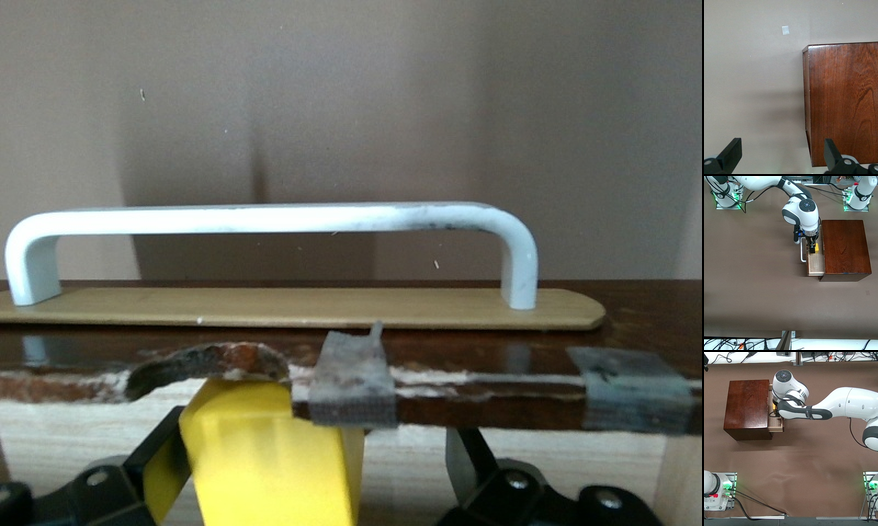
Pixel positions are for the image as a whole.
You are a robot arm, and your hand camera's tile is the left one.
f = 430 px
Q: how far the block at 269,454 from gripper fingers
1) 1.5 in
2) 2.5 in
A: 1
